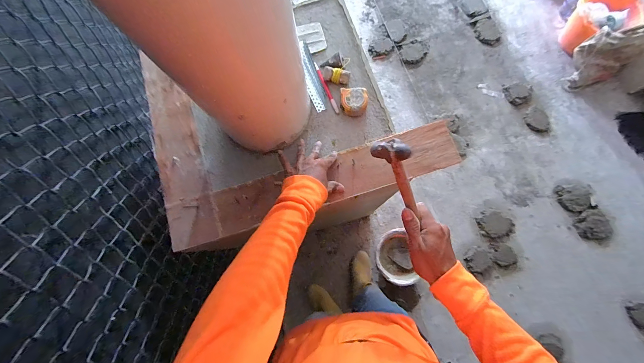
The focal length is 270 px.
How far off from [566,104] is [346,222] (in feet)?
4.446

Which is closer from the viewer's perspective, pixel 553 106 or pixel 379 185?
pixel 379 185

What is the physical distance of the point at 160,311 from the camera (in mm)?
683

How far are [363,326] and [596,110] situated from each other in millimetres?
1816

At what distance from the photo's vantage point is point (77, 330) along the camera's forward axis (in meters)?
0.468

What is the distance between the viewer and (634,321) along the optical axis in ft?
4.172

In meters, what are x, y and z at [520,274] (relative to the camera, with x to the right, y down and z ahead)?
(0.984, 0.462, 1.351)

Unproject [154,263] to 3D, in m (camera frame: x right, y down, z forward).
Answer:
(-0.438, 0.214, 0.713)

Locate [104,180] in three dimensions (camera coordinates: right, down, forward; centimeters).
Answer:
(-50.5, -0.1, 63.3)

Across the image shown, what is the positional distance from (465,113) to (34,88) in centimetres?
164.9

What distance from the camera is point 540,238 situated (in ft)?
4.439

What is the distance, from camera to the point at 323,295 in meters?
1.246

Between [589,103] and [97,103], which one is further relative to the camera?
[589,103]

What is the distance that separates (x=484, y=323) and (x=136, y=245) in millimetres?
739

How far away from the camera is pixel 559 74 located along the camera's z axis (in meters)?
1.489

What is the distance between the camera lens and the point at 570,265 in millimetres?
1338

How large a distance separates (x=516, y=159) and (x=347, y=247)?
993 mm

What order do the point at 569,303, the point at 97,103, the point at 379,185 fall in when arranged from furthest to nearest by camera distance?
1. the point at 569,303
2. the point at 97,103
3. the point at 379,185

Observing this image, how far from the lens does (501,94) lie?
4.856ft

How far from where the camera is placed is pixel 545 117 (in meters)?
1.473

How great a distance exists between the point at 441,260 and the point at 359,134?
33.9cm

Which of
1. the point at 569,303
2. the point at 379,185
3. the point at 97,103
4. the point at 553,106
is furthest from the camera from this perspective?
the point at 553,106

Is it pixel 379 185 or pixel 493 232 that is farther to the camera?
pixel 493 232
